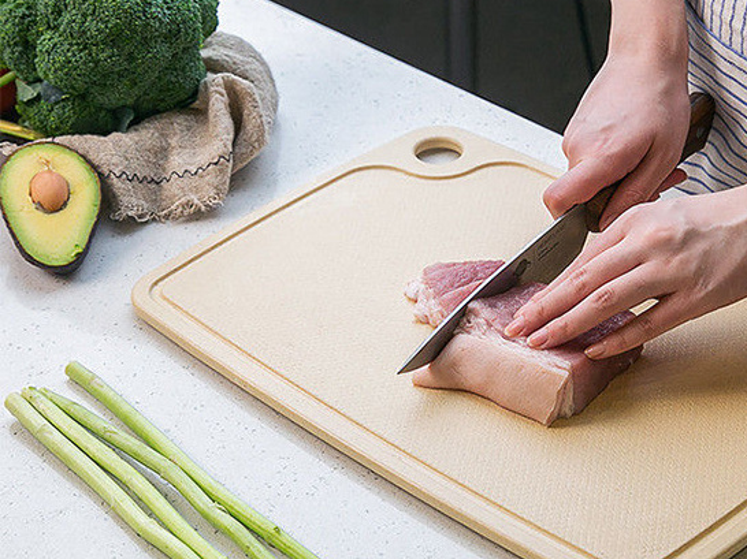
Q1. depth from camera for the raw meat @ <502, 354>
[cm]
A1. 105.5 cm

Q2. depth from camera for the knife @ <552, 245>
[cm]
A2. 111.6 cm

